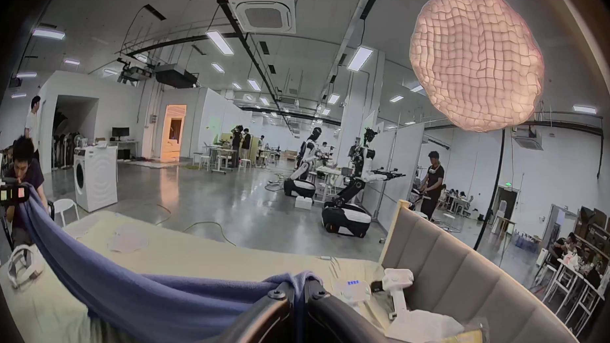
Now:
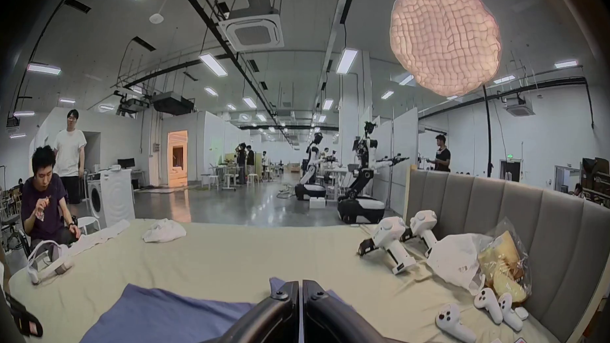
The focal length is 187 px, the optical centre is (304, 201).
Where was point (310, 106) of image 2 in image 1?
[316, 97]
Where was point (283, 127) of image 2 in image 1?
[286, 114]
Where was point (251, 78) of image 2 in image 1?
[259, 60]
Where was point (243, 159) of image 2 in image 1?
[238, 142]
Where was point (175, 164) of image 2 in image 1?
[171, 136]
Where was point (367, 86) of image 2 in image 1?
[377, 87]
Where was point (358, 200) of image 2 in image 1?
[344, 210]
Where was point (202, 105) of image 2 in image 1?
[206, 81]
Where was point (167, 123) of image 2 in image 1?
[167, 95]
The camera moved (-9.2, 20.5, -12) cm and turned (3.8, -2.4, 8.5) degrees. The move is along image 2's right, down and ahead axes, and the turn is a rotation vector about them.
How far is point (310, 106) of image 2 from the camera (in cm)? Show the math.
In image 1: (316, 97)
Lens distortion: too large to triangulate
Depth by eye ~ 717.4 cm
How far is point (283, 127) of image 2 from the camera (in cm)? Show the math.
In image 1: (286, 114)
Lens distortion: too large to triangulate
Depth by eye ~ 692.0 cm
